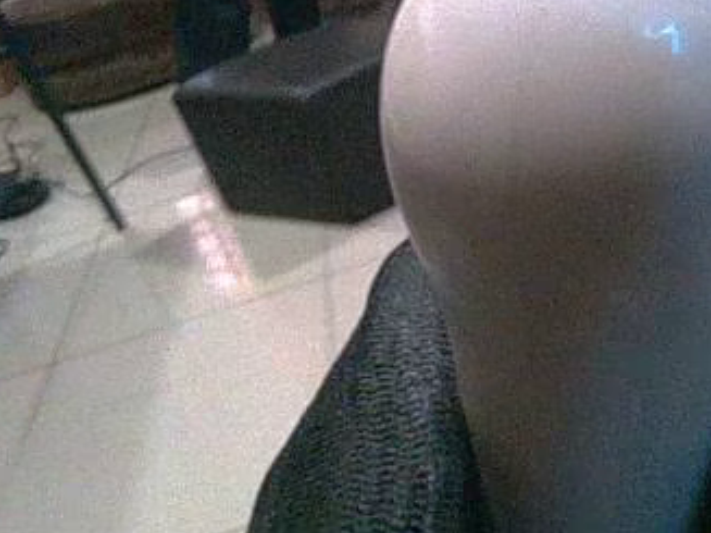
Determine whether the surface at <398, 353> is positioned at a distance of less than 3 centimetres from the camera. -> no
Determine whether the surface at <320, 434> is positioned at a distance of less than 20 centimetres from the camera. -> yes
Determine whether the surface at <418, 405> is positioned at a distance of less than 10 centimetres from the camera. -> yes
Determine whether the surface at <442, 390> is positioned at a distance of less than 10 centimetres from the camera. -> yes
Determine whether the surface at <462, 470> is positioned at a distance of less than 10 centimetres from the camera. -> yes
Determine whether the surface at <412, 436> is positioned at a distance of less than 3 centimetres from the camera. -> no
